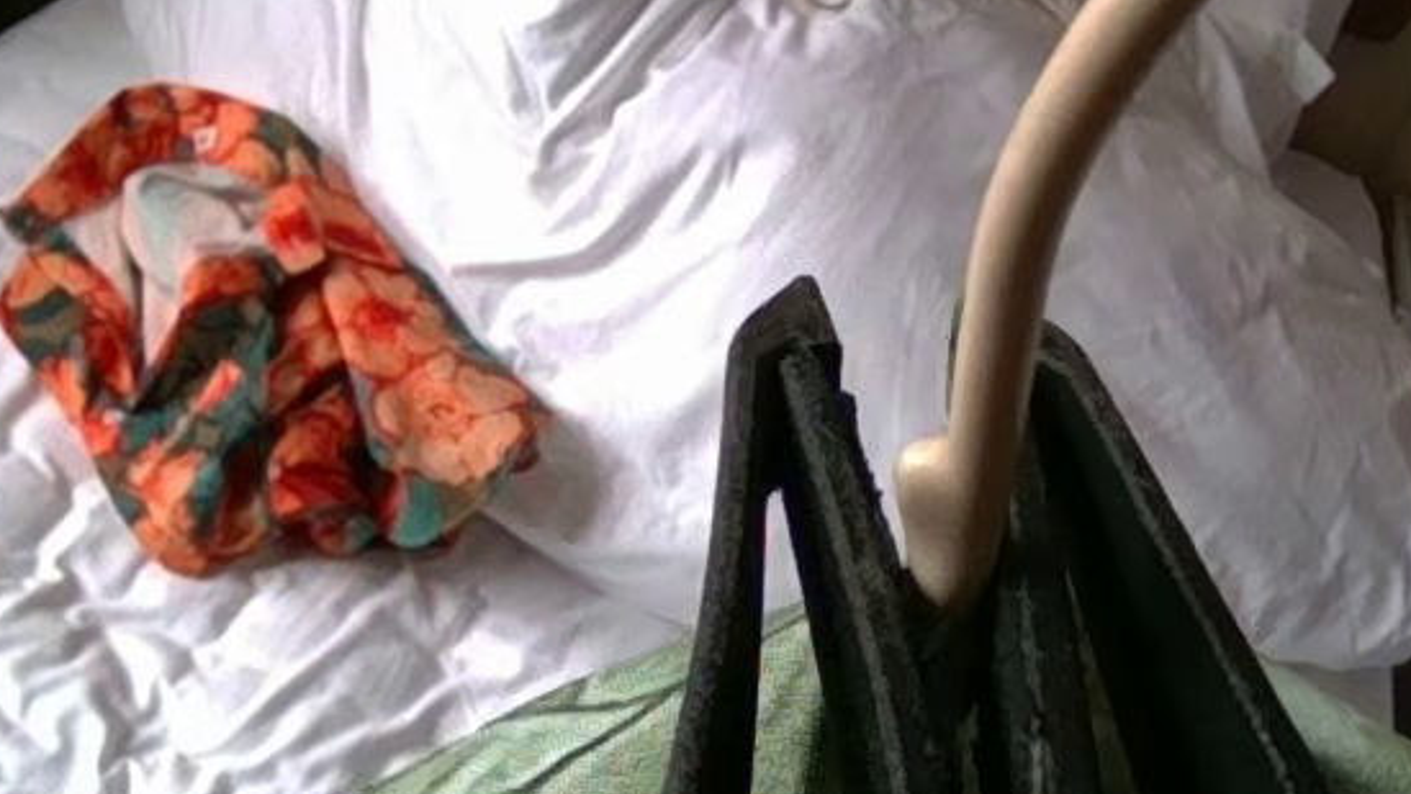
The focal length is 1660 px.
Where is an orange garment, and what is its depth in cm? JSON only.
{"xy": [255, 335], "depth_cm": 99.1}
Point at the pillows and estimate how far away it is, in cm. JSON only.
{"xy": [741, 8], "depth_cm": 104.4}
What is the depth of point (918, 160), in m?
1.019
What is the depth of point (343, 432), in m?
0.987
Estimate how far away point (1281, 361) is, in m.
1.077
